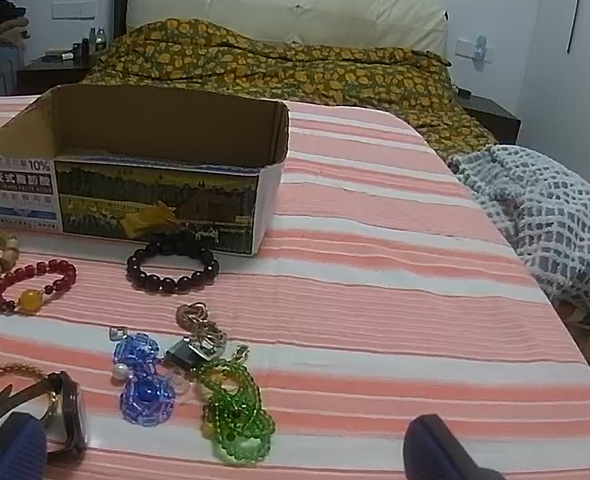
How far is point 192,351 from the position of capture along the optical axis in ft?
1.074

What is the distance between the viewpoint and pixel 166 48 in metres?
2.071

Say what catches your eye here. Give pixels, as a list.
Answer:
- small metal keyring charm (199, 337)
- green bead strand (237, 413)

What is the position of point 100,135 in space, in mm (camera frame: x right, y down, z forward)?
(-243, -137, 581)

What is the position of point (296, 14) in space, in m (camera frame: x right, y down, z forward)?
(0.039, -1.132, 2.289)

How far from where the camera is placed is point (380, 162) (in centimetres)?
69.9

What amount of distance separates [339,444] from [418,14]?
255.7 cm

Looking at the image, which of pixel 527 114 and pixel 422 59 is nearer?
pixel 422 59

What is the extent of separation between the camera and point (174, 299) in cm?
38.1

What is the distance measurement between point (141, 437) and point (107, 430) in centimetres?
2.2

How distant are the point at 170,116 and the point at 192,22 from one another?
1785 mm

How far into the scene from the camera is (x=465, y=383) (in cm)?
34.6

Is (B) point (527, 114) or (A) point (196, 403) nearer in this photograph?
(A) point (196, 403)

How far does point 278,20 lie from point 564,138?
162.4 cm

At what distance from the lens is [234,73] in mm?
2110

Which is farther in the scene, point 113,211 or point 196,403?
point 113,211

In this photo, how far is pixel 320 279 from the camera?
17.05 inches

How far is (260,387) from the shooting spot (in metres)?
0.317
